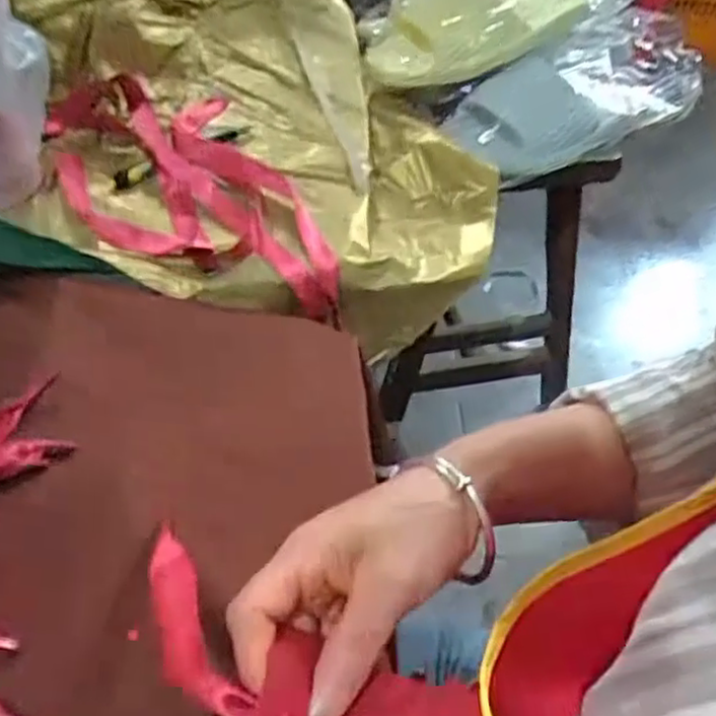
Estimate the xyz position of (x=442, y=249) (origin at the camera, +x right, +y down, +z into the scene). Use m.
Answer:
(0.074, -0.095, 0.620)

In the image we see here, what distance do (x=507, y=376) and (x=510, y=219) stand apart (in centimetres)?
32.9

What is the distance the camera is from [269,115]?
24.37 inches

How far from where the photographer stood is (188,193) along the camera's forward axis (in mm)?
537

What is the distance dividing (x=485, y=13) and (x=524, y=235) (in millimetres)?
615

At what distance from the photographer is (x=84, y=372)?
47.4 centimetres

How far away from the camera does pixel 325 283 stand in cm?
53.0

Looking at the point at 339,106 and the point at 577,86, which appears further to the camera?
the point at 577,86

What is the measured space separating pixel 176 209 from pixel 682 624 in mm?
446

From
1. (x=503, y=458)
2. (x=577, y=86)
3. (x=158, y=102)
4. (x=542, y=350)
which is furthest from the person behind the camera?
(x=542, y=350)

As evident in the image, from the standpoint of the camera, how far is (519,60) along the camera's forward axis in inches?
28.71

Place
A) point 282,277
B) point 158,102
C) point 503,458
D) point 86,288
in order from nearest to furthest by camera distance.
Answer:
point 503,458
point 86,288
point 282,277
point 158,102

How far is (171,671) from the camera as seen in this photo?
0.846 ft

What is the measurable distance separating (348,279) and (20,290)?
0.227 metres

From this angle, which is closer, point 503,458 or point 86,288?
point 503,458

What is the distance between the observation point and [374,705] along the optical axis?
27.8 cm

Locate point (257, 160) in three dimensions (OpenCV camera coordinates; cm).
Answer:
(-8.1, -15.8, 56.8)

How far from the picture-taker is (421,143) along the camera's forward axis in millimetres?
664

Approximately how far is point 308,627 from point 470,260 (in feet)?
1.353

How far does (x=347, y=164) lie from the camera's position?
1.968ft

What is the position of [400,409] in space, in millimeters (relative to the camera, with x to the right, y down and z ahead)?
(60, 73, 1003)

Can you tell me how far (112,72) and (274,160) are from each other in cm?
16.2

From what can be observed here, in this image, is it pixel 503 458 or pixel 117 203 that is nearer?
pixel 503 458
